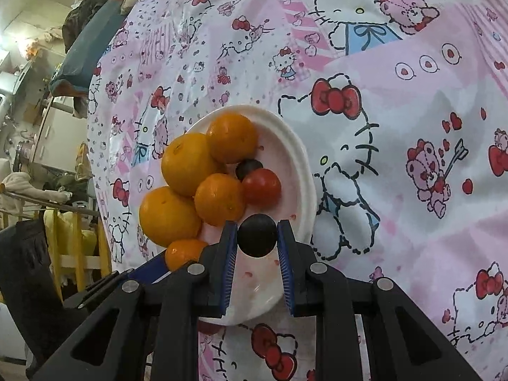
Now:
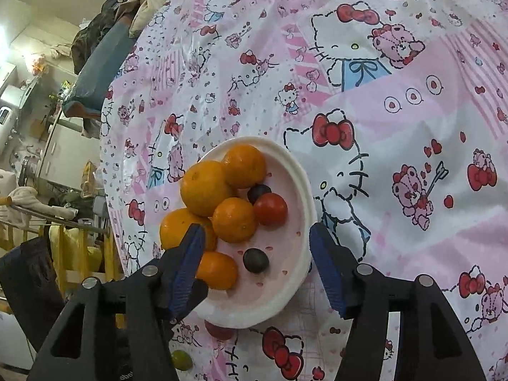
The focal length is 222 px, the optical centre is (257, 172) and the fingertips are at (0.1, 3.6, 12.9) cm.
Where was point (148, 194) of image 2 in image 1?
[132, 172]
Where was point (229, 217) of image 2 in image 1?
[214, 196]
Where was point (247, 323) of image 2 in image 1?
[235, 319]
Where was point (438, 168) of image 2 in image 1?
[457, 146]
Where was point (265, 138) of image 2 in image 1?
[256, 106]
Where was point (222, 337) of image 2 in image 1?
[208, 331]
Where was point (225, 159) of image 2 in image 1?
[210, 129]
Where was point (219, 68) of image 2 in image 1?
[210, 37]
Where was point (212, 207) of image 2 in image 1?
[195, 184]
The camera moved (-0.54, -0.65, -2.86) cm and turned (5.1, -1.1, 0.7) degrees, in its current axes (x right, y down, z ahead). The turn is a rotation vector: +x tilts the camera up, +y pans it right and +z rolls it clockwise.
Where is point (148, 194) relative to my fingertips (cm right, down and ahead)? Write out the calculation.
In image 1: (132, 172)
Lens distortion: too large to triangulate
Depth: about 32.8 cm
Right of the camera: about -17.7 cm
Down from the camera: about 3.6 cm
Offset = (right, down, depth) - fingertips = (-17.7, 3.6, 32.8) - (0.1, 3.6, 12.9) = (-17.8, 0.0, 19.9) cm
If I closed now, would that point be between the fingertips? no
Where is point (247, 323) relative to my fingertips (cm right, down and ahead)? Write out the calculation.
In image 1: (235, 319)
Lens distortion: too large to triangulate
Depth: about 15.8 cm
Right of the camera: about -0.8 cm
Down from the camera: about 13.0 cm
Offset = (right, down, depth) - fingertips = (-0.8, 13.0, 15.8) - (0.1, 3.6, 12.9) = (-0.9, 9.4, 2.9) cm
If I closed now, would that point be between the fingertips? no
